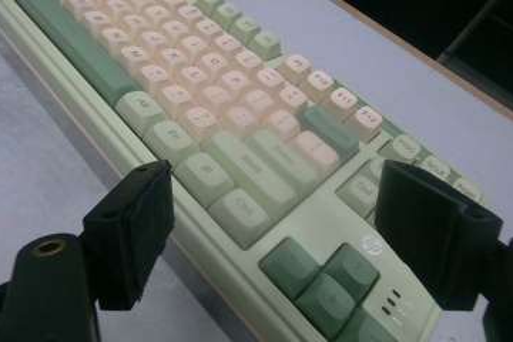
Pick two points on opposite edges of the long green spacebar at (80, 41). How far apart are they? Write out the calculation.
True size ≈ 1.7 cm
Endpoints: (66, 55), (89, 34)
Size in pixels = √((89 − 66)² + (55 − 34)²) = 31 px
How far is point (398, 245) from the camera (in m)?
0.09
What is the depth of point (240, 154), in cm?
14.4
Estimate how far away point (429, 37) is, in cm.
143.1
